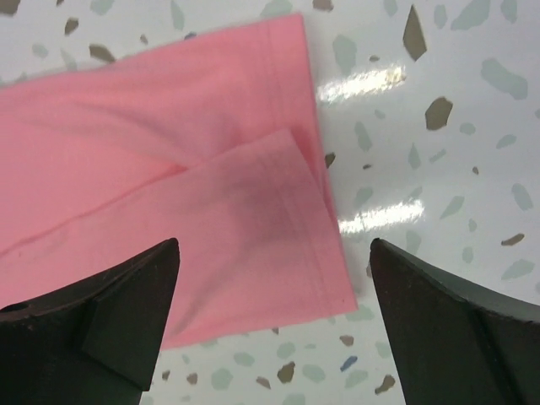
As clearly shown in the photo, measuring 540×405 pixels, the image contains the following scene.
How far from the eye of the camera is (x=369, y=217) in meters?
0.209

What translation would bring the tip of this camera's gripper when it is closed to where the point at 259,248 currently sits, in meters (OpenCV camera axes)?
(-0.010, 0.009, 0.069)

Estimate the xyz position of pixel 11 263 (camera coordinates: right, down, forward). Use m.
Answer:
(-0.185, 0.039, 0.229)

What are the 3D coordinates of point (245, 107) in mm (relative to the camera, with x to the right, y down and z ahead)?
(-18, -58, 193)

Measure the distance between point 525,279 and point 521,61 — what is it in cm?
13.6

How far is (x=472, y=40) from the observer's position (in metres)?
0.178

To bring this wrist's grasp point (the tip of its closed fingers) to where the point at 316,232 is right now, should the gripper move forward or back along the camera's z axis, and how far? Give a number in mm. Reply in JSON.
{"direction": "forward", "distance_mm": 64}

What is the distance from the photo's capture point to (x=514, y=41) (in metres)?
0.178

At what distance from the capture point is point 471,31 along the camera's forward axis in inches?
6.98

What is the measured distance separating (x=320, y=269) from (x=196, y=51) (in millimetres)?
153

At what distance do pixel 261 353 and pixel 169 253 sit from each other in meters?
0.141

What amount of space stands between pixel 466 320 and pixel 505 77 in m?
0.169

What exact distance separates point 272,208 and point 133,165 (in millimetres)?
91

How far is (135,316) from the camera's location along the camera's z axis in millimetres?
103

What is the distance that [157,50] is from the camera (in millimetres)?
187

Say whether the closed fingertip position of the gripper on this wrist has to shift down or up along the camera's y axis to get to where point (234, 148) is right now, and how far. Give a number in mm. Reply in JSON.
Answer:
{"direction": "up", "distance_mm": 54}

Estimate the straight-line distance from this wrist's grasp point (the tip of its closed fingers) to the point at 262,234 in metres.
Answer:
0.066

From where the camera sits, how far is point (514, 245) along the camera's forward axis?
210 mm

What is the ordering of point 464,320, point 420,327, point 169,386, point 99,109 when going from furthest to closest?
point 169,386, point 99,109, point 420,327, point 464,320

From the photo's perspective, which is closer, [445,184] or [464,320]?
[464,320]

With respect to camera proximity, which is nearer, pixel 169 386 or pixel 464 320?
pixel 464 320

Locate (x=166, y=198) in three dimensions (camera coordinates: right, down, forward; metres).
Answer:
(-0.070, -0.006, 0.211)

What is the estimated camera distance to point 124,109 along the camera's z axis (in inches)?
7.74

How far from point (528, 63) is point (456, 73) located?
0.039 metres

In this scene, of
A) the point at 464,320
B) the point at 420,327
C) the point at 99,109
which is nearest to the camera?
the point at 464,320

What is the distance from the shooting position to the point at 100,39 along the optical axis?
0.611 ft

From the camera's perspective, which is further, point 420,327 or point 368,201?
point 368,201
